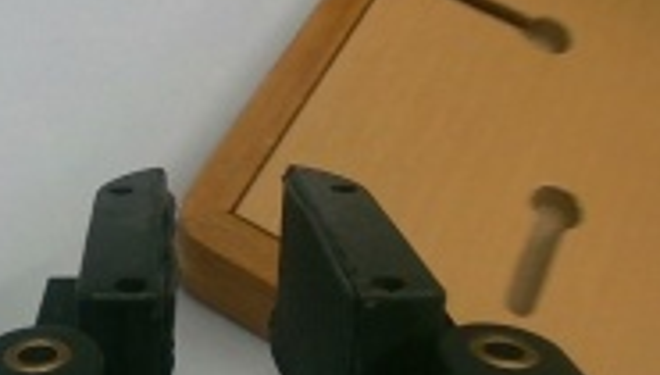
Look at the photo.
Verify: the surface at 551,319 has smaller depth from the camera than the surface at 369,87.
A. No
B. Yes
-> B
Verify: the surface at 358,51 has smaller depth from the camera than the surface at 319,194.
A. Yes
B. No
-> B
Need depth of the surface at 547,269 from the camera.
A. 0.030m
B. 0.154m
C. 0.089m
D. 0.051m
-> B
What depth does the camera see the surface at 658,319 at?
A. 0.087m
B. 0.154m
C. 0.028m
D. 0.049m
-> B
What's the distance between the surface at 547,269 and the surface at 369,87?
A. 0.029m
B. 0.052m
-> B
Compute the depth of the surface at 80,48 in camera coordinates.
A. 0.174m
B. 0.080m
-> A
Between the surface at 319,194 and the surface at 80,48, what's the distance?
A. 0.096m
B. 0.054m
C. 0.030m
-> A
